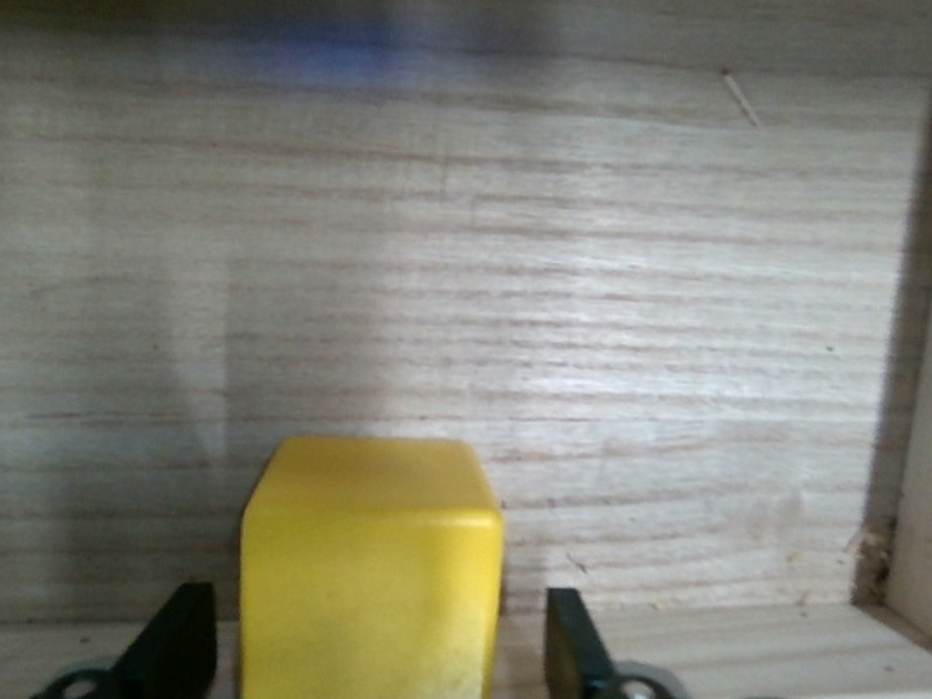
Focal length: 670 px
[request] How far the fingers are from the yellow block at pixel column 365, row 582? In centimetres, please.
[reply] 4.1cm
